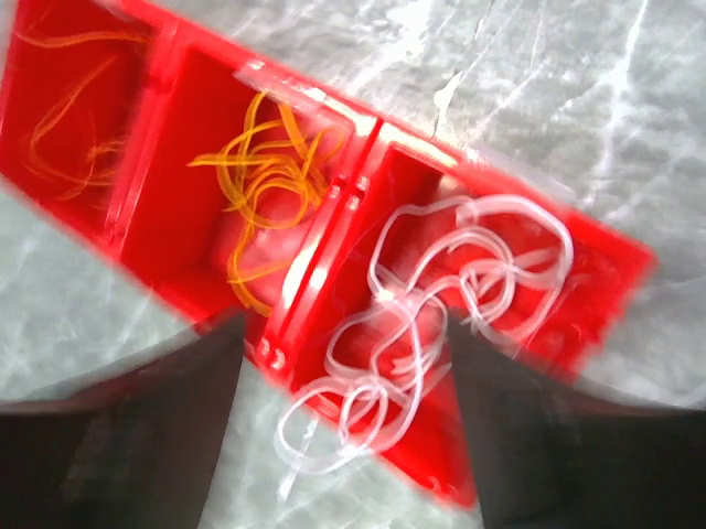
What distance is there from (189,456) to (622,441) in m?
0.091

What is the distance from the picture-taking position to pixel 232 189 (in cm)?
29.1

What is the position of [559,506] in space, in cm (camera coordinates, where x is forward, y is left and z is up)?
(6.8, -3.1, -3.9)

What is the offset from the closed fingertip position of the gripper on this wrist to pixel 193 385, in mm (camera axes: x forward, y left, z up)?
(-47, 35, -11)

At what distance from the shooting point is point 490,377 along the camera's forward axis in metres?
0.100

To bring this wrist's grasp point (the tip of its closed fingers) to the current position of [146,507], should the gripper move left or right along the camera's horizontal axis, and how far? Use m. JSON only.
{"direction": "left", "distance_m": 0.036}

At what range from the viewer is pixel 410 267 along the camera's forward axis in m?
0.267

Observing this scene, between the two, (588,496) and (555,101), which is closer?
(588,496)

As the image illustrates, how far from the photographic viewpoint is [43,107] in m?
0.284

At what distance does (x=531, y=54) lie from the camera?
23.2 centimetres

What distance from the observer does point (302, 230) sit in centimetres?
29.1

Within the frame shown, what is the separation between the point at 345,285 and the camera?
8.87 inches

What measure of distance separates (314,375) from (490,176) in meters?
0.154

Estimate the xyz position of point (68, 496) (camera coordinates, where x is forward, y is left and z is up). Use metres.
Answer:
(0.064, 0.043, -0.035)

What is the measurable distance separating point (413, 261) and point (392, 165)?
8.5 centimetres

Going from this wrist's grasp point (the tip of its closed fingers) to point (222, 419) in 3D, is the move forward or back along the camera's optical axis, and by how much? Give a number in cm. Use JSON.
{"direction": "back", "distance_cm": 2.6}

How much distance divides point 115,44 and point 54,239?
0.620 ft

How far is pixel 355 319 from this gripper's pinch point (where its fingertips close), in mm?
132

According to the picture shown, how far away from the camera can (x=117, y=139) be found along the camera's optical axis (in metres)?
0.331

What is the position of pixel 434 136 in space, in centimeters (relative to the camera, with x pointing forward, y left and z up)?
(25.6, -4.3, 7.5)

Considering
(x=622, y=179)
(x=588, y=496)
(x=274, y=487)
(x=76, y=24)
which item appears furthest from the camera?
(x=274, y=487)

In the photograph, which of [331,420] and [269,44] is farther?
[269,44]

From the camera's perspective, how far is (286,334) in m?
0.217

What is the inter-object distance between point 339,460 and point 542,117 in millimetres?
261

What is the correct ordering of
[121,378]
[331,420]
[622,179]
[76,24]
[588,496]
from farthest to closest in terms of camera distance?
[76,24]
[331,420]
[622,179]
[121,378]
[588,496]

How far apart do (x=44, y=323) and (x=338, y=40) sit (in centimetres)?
37.6

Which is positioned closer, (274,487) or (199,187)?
(199,187)
